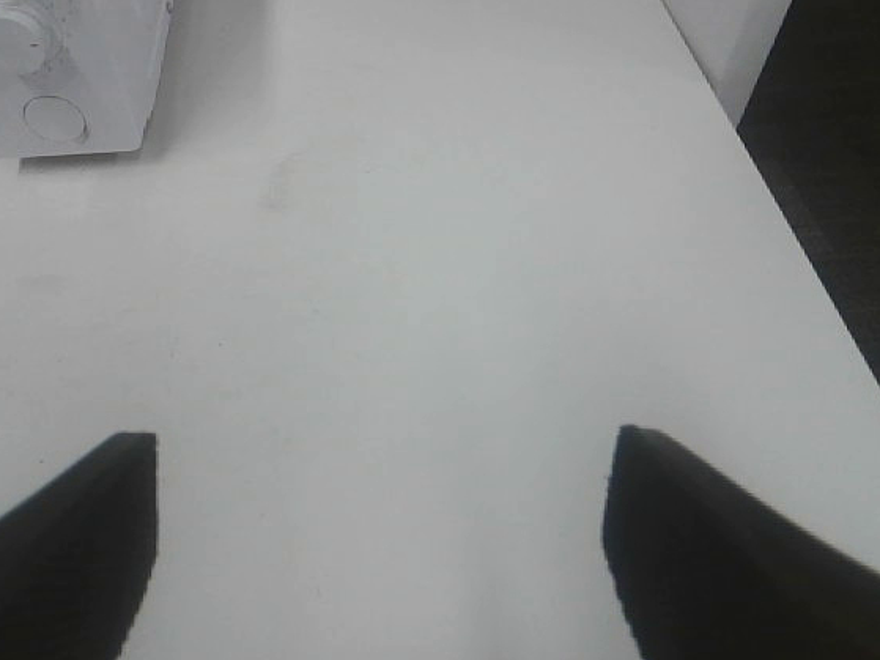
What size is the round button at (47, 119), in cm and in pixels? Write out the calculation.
Actual size ≈ 3.5 cm
Edge pixels: (25, 119), (85, 119)
Apparent size = 85 - 25 = 60 px
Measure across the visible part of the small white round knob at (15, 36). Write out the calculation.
Actual size ≈ 3.9 cm
Edge pixels: (0, 68), (31, 6)
Apparent size = sqrt((31 - 0)^2 + (68 - 6)^2) = 69 px
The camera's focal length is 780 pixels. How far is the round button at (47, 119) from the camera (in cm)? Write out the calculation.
Distance from the camera = focal length * actual size / apparent size = 780 * 3.5 / 60 = 45.5 cm
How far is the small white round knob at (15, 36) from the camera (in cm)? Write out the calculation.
Distance from the camera = focal length * actual size / apparent size = 780 * 3.9 / 69 = 44.1 cm
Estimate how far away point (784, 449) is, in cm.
38.5
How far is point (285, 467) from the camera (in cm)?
38.4
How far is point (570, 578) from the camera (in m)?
0.347
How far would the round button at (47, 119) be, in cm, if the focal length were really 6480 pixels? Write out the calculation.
Distance from the camera = focal length * actual size / apparent size = 6480 * 3.5 / 60 = 378.0 cm
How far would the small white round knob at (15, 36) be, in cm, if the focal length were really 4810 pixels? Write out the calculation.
Distance from the camera = focal length * actual size / apparent size = 4810 * 3.9 / 69 = 271.9 cm
